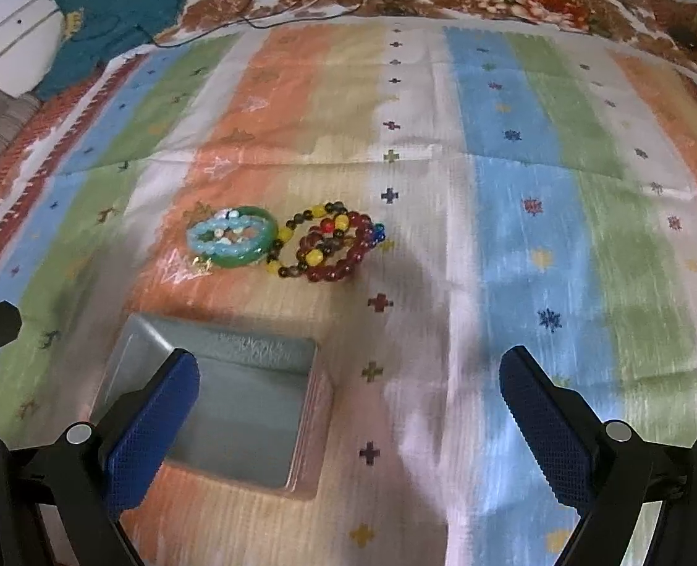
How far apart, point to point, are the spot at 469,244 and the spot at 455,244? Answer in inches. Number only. 0.5
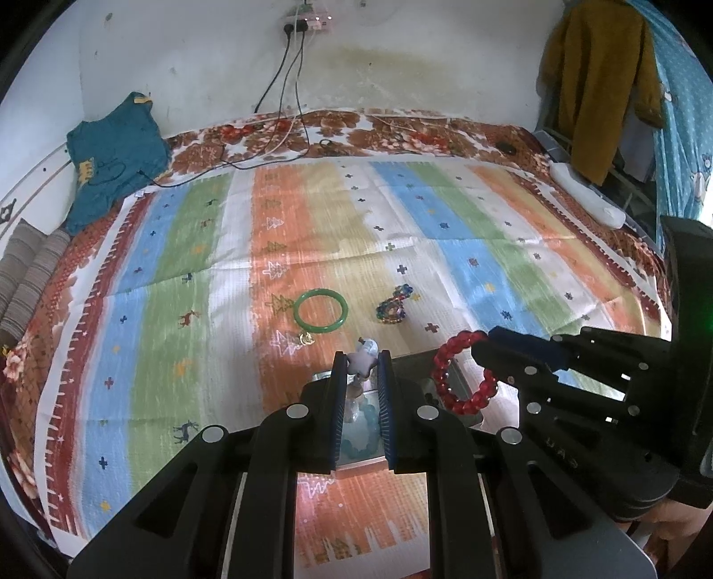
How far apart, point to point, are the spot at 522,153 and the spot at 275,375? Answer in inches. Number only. 46.7
